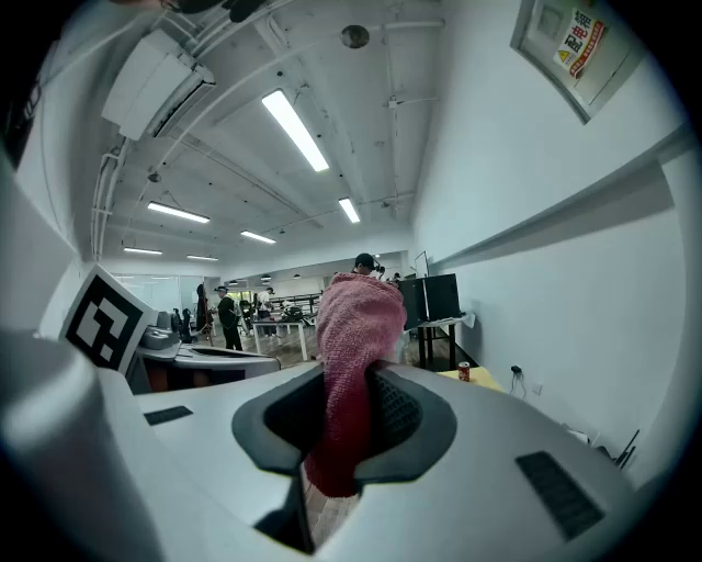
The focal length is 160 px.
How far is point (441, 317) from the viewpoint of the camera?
1649 millimetres

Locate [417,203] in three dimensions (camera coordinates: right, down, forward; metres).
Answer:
(1.535, -1.685, 3.455)

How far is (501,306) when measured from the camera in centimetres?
119.0

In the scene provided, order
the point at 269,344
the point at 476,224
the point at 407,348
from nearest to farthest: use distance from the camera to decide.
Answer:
1. the point at 476,224
2. the point at 407,348
3. the point at 269,344

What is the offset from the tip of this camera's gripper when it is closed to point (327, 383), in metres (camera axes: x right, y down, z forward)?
(-0.006, 0.005, -0.026)

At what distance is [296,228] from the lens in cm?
528.5

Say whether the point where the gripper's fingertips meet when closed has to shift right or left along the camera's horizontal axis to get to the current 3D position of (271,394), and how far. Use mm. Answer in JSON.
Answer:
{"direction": "left", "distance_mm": 27}

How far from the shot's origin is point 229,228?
14.648ft

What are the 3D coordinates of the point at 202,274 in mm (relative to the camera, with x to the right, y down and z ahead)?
(-5342, -78, 4801)

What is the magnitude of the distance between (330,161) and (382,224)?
285.9 centimetres

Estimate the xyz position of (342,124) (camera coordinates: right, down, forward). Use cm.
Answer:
(-10.2, -207.8, 177.8)

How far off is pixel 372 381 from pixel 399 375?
17 millimetres

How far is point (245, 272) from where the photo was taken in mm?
5532

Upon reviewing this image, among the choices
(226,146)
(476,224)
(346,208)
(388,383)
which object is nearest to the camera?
(388,383)

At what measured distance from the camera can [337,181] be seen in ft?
10.32

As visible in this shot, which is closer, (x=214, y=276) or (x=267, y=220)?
(x=267, y=220)

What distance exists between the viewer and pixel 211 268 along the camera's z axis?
16.605 ft

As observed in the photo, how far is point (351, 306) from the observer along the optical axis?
0.11m

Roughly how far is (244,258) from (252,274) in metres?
0.72

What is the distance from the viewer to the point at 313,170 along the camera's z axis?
2709mm

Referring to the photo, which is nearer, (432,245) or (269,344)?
(432,245)

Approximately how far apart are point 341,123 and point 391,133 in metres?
0.76

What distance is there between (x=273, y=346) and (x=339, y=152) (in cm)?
425.6

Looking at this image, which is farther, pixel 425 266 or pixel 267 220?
pixel 267 220

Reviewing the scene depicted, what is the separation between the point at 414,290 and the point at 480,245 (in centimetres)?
88.5

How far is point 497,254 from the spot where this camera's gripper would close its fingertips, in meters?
1.75

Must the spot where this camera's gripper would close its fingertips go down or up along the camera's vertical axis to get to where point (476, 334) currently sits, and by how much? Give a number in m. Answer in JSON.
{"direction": "down", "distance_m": 0.655}
